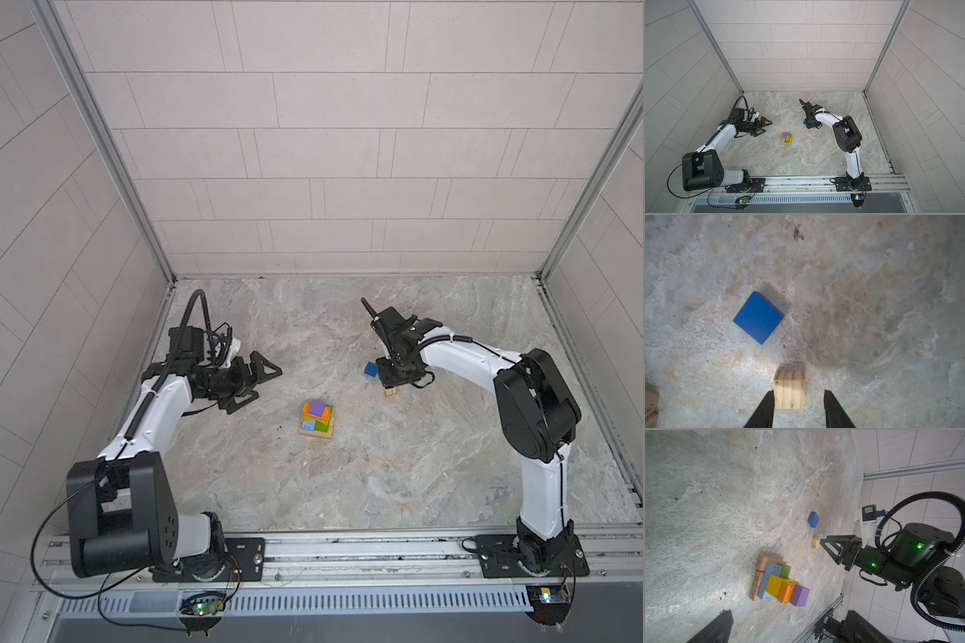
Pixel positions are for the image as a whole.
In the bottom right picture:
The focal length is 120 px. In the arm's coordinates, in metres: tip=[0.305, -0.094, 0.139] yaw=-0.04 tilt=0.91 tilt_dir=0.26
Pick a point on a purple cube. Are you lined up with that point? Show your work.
Purple cube: pixel (799, 595)
Spot straight below the gripper: (715, 571)
Error right in the picture ≈ 0.084 m
Error up in the picture ≈ -0.043 m
Picture right, in the arm's axes = (cos(yaw), sin(yaw)) = (cos(-0.04), sin(-0.04)) = (0.999, -0.040)
Picture up, in the arm's axes = (-sin(yaw), cos(yaw)) = (0.040, 0.999)
Move = error right · picture right + error up · picture up = 0.084 · (0.999, -0.040) + (-0.043) · (0.040, 0.999) = (0.082, -0.046) m
New position = tip + move = (0.305, -0.094) + (0.082, -0.046) = (0.387, -0.140) m
Distance to move = √(0.082² + (-0.046)²) = 0.094 m
Lined up (within 0.02 m)? 0.094 ≥ 0.02, so no
